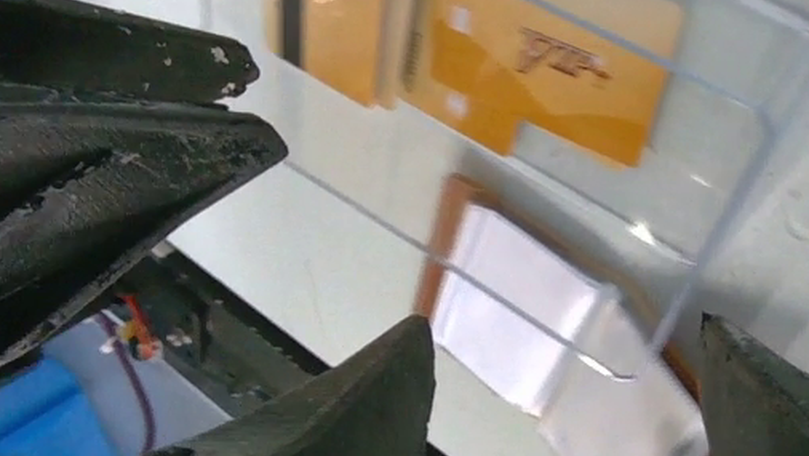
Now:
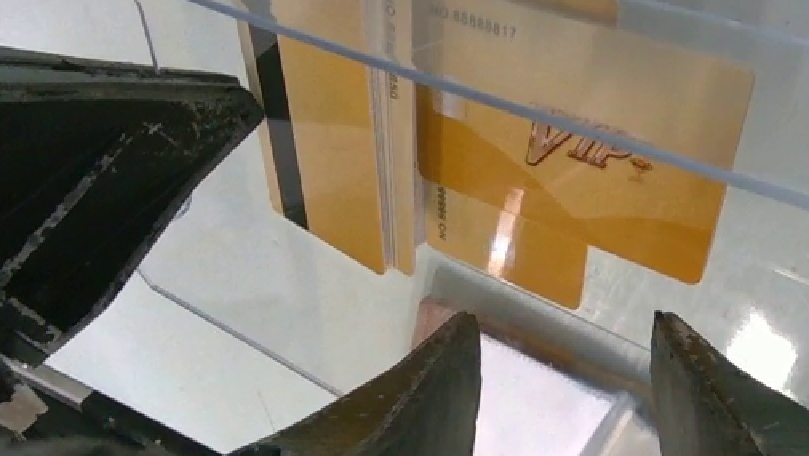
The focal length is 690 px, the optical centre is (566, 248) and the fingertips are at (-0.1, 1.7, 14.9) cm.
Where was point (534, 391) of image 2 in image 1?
[532, 270]
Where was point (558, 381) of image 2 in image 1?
[553, 263]
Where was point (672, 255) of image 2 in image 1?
[618, 144]
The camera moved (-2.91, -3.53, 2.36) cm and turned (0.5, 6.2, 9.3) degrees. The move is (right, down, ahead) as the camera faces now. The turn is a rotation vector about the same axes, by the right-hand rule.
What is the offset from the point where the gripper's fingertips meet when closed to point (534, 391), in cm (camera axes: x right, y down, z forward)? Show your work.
In image 1: (532, 270)
Lens distortion: small
Corrected for the turn = (532, 270) rotated by (-0.5, -6.2, -9.3) degrees = (461, 288)
Parallax in y = 288 − 391 = -103 px
Pixels from centre = 288 − 248 = 40 px
Depth = (focal length × move down − pixels from centre × move ahead) / parallax = (690 × (-3.53) − 40 × 2.36) / (-103) = (-2435.7 − 94.4) / (-103) = -2530.1 / (-103) = 24.6 cm
Right of the camera = (x − centre x) × depth / focal length = (534 − 566) × 24.6 / 690 = -1.1 cm
Down from the camera = (y − centre y) × depth / focal length = (391 − 248) × 24.6 / 690 = 5.1 cm
From the fingertips = (right, down, depth) − fingertips = (-1.1, 5.1, 24.6) − (-0.1, 1.7, 14.9) = (-1.0, 3.4, 9.7) cm
Between the fingers? no
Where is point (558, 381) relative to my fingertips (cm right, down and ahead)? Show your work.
In image 1: (553, 263)
Lens distortion: small
Corrected for the turn = (553, 263) rotated by (-0.5, -6.2, -9.3) degrees = (481, 277)
Parallax in y = 277 − 381 = -104 px
Pixels from centre = 277 − 248 = 29 px
Depth = (focal length × move down − pixels from centre × move ahead) / parallax = (690 × (-3.53) − 29 × 2.36) / (-104) = (-2435.7 − 68.44) / (-104) = -2504.14 / (-104) = 24.1 cm
Right of the camera = (x − centre x) × depth / focal length = (558 − 566) × 24.1 / 690 = -0.3 cm
Down from the camera = (y − centre y) × depth / focal length = (381 − 248) × 24.1 / 690 = 4.6 cm
From the fingertips = (right, down, depth) − fingertips = (-0.3, 4.6, 24.1) − (-0.1, 1.7, 14.9) = (-0.2, 2.9, 9.2) cm
Between the fingers? no
